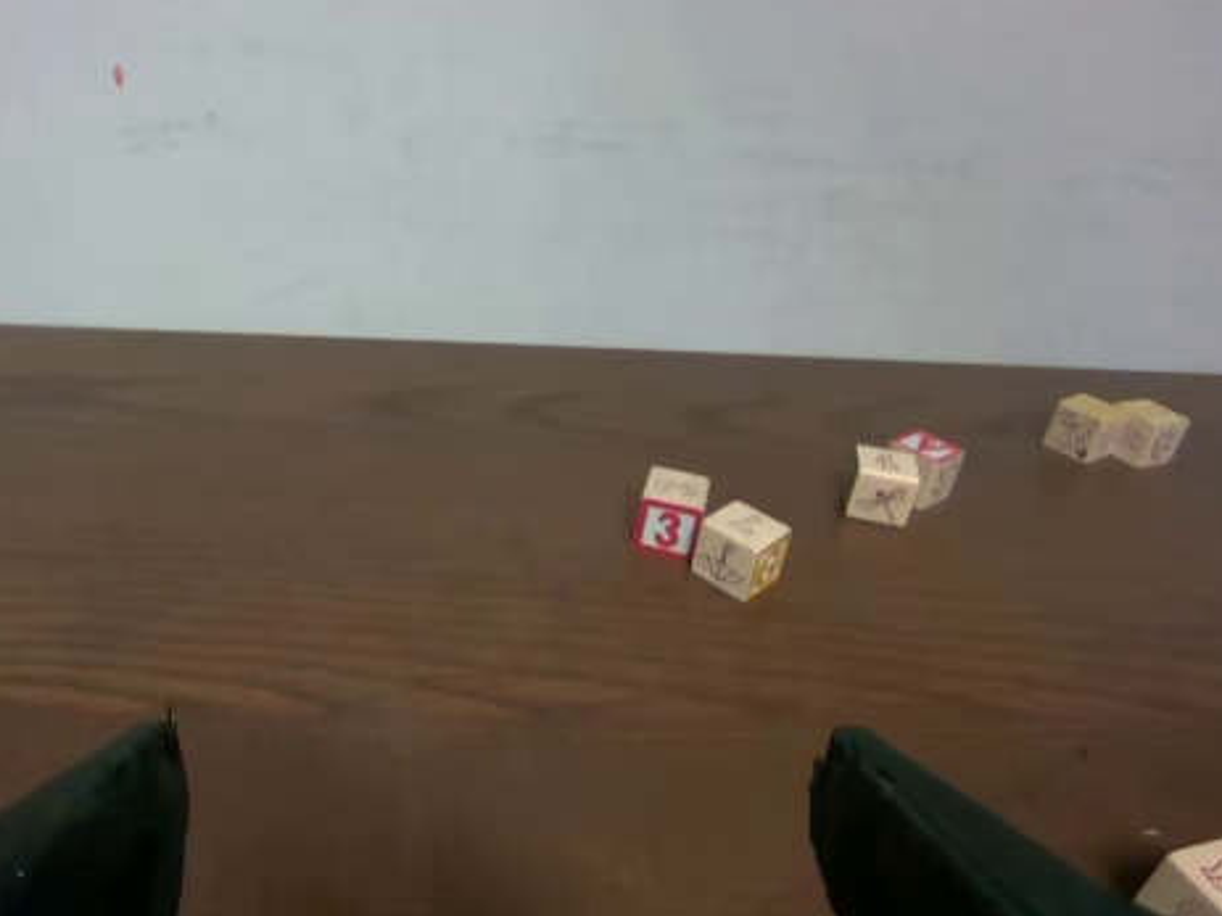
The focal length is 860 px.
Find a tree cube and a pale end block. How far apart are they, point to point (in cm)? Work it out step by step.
Tree cube: pixel (740, 553), depth ~ 37.9 cm
Pale end block: pixel (885, 481), depth ~ 43.2 cm
Gap in the image plane ~ 9.4 cm
Depth gap = 43.2 - 37.9 = 5.3 cm
Total distance = sqrt(gap in the image plane**2 + depth gap**2) = sqrt(9.4**2 + 5.3**2) = 10.8 cm
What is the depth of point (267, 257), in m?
0.581
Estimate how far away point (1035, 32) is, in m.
0.527
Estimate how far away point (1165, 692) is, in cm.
35.3
